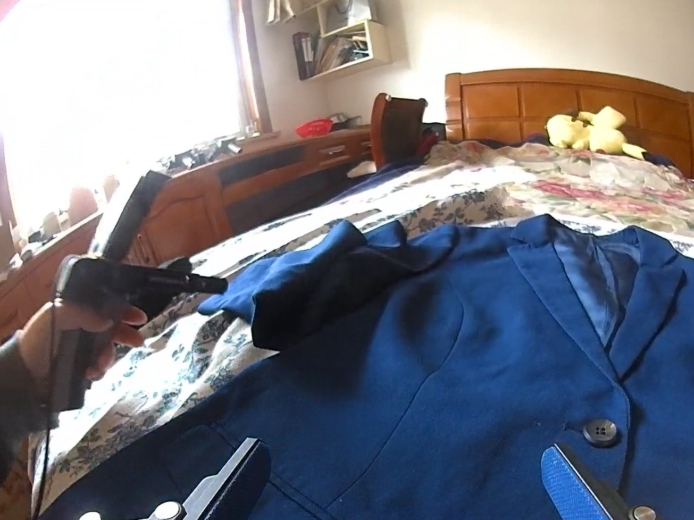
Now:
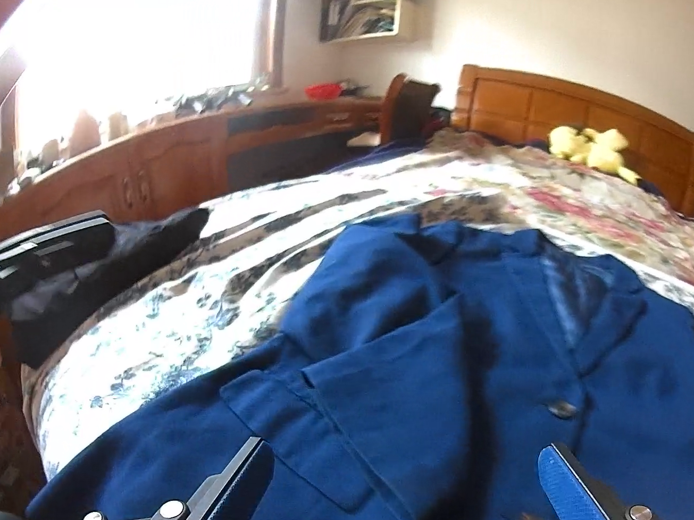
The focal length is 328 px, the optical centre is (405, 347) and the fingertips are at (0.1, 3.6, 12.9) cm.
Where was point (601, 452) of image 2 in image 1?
[662, 481]
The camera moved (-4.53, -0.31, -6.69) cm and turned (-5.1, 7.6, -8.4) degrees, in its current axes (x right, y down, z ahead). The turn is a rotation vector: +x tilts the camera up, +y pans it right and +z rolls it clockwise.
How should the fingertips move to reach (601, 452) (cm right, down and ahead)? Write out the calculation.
In image 1: (662, 481)
Lens distortion: too large to triangulate
Depth ≈ 19.8 cm
Right of the camera ≈ 14.2 cm
Down from the camera ≈ 7.6 cm
From the fingertips = (right, down, depth) - fingertips = (14.2, 7.6, 19.8) - (0.1, 3.6, 12.9) = (14.1, 4.0, 6.9) cm
Between the fingers? no
